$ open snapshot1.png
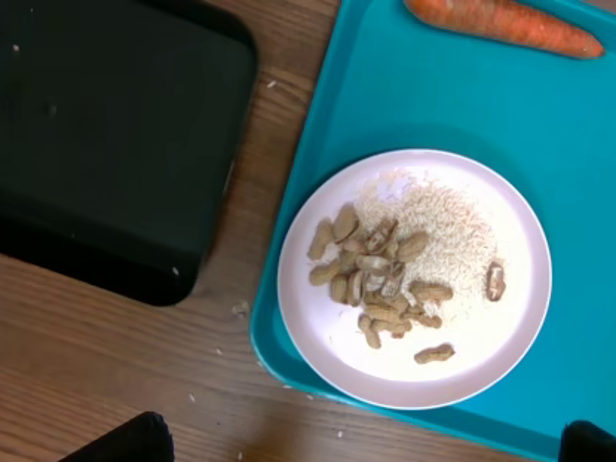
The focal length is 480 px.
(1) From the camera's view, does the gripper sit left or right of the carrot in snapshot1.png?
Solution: left
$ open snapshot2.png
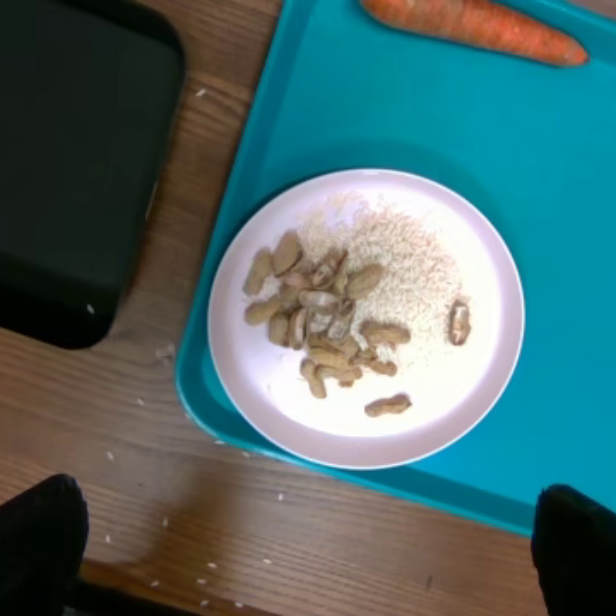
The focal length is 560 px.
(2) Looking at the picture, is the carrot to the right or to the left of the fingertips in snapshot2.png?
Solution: right
